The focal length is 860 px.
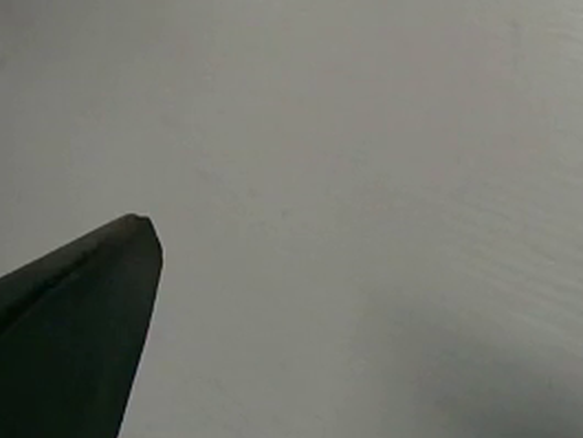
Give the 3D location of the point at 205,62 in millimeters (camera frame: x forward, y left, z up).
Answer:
(314, 30, 56)

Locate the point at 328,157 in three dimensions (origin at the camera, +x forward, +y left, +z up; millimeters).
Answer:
(282, -13, 20)

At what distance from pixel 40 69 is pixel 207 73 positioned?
9.0 cm

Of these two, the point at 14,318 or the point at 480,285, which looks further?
the point at 480,285

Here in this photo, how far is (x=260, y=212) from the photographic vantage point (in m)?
0.299

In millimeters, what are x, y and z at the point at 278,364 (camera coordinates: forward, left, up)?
(294, 3, -48)

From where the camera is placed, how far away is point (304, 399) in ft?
0.945

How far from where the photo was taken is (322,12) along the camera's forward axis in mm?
284

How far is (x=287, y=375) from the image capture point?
292 mm

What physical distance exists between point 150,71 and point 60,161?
5.8 cm

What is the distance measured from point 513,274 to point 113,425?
13.9 cm

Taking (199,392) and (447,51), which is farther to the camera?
(199,392)

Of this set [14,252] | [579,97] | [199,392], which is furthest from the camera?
[14,252]

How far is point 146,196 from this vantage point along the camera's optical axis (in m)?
0.330

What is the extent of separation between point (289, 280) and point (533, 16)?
117mm

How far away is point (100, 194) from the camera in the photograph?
34.5cm

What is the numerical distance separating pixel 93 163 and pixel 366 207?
125mm

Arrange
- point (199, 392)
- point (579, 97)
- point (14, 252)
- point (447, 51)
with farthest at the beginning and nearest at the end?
point (14, 252) → point (199, 392) → point (447, 51) → point (579, 97)

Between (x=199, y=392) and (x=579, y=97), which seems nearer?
(x=579, y=97)

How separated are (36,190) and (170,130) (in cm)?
7.5

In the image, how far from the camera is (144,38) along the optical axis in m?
0.332

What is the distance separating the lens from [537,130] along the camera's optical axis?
0.785ft

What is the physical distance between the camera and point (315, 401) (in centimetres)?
28.6
